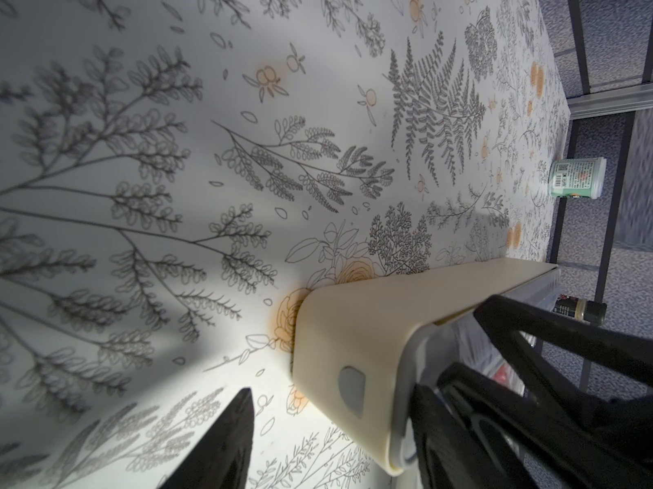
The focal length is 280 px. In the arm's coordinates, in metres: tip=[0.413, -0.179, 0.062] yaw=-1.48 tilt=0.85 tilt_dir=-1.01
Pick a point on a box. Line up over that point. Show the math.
Box: at (380, 322)
Where the gripper would land: (267, 356)
Error right in the image ≈ 0.018 m
Error up in the image ≈ 0.022 m
Image right, in the arm's axes = (cos(yaw), sin(yaw)) = (cos(-1.48), sin(-1.48)) = (0.091, -0.996)
Image up, in the arm's axes = (-sin(yaw), cos(yaw)) = (0.996, 0.091)
Move = error right · image right + error up · image up = 0.018 · (0.091, -0.996) + 0.022 · (0.996, 0.091) = (0.024, -0.016) m
New position = tip + move = (0.413, -0.179) + (0.024, -0.016) = (0.437, -0.195) m
Distance to move = √(0.024² + (-0.016)²) = 0.029 m
Already lined up (within 0.02 m)? 0.029 ≥ 0.02, so no
